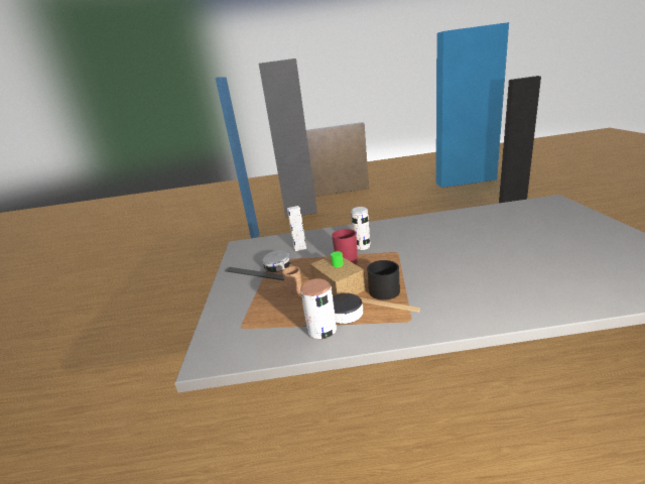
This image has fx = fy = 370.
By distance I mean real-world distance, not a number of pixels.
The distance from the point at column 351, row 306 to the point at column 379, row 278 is 10.3 cm.
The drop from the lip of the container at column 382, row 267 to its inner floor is 6.7 cm.
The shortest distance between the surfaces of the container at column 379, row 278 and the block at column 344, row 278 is 0.8 cm.
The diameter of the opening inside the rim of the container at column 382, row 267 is 7.3 cm.
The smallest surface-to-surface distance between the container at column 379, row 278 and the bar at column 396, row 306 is 1.1 cm.
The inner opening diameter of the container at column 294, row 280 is 4.2 cm.
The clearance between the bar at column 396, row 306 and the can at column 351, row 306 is 1.5 cm.
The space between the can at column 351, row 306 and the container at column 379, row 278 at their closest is 5.1 cm.
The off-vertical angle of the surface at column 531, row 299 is 90 deg.
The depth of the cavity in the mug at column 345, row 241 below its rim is 9.5 cm.
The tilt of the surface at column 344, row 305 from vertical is 90 deg.
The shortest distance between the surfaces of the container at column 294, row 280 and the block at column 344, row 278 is 3.6 cm.
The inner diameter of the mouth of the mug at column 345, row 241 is 6.7 cm.
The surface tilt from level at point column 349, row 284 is 90 deg.
